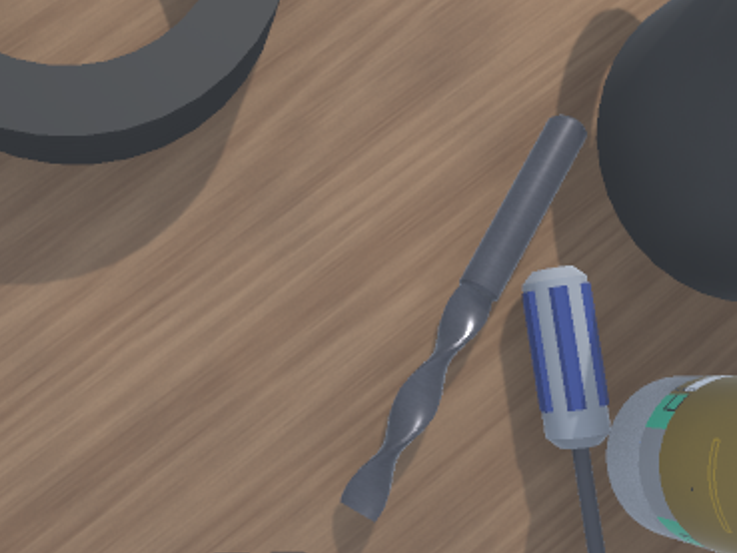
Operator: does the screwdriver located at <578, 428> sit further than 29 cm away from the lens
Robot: no
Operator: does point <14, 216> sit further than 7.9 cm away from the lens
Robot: yes
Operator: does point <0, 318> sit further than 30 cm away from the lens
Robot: no
